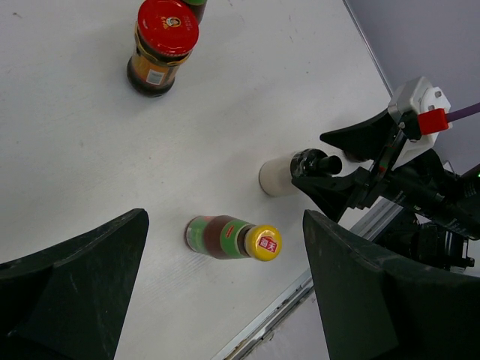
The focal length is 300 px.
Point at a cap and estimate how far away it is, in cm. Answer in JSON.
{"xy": [262, 238], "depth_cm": 26.6}
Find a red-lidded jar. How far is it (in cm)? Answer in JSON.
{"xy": [167, 25], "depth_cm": 30.9}
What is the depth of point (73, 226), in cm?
36.8
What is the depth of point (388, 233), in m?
0.59
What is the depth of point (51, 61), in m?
0.38
